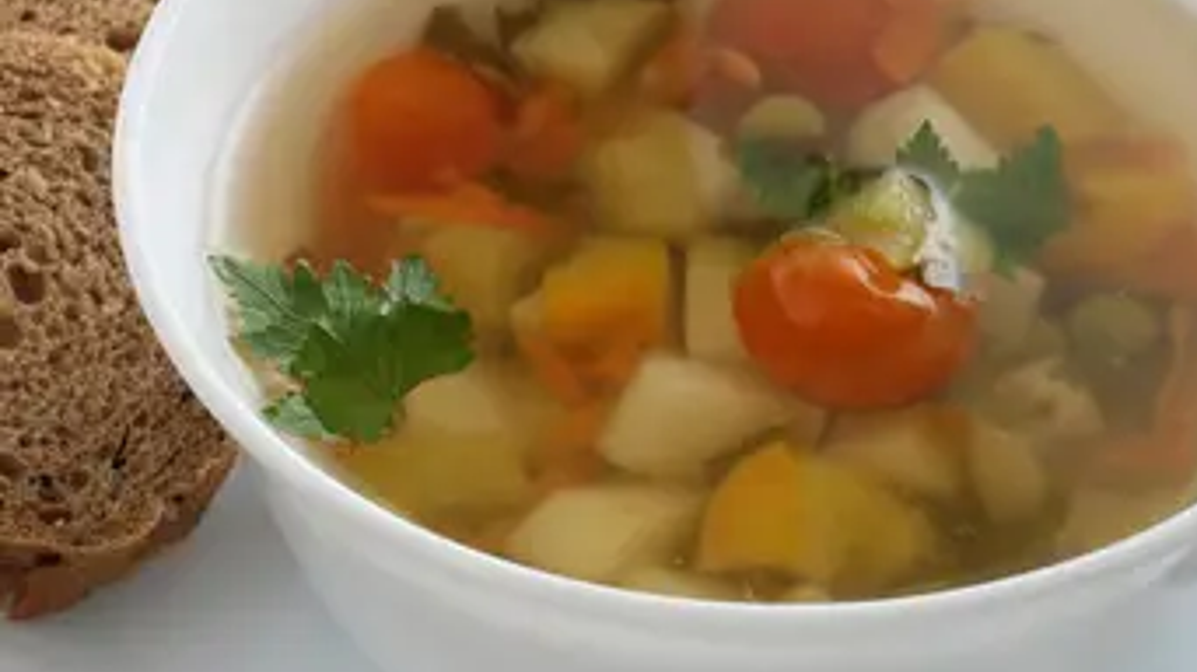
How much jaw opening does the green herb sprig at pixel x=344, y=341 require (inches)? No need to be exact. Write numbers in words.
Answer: One inch.
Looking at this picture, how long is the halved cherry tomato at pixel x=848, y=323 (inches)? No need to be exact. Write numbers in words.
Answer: One inch.
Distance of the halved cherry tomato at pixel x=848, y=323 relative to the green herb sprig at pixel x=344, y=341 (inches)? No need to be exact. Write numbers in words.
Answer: Two inches.
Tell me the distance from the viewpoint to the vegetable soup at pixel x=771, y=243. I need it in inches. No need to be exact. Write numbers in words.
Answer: Twenty-one inches.
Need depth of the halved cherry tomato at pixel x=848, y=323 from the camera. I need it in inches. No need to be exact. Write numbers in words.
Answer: Twenty inches.
